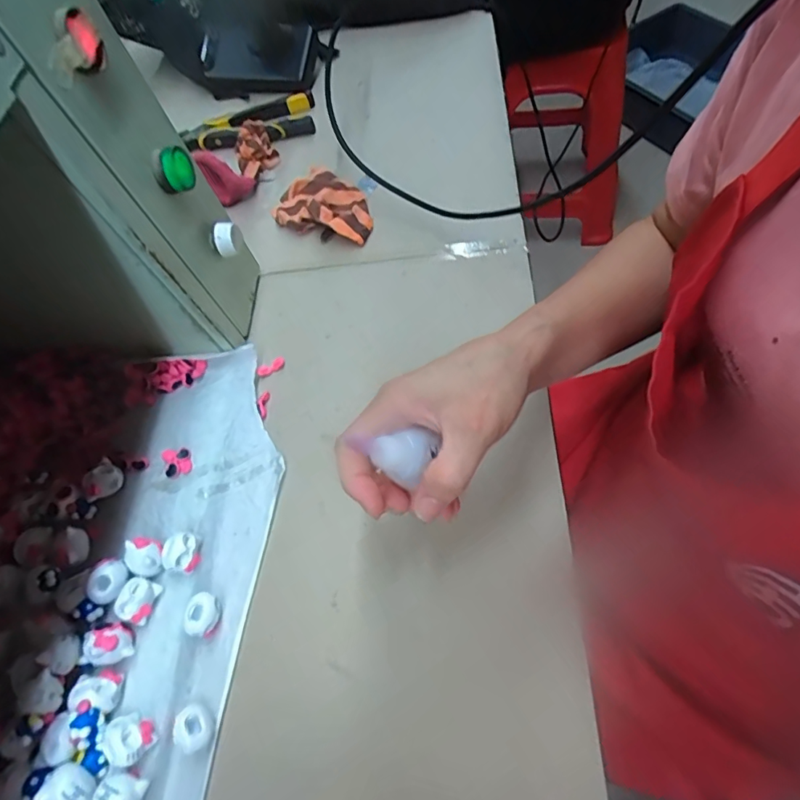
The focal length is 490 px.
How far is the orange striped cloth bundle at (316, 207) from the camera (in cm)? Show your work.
Edges: (274, 208), (372, 230)
Physical span: about 10.2 cm
Apparent span = sqrt((372 - 274)^2 + (230 - 208)^2) = 100 px
Distance from the camera = focal length * physical span / apparent span = 490 * 10.2 / 100 = 50.0 cm
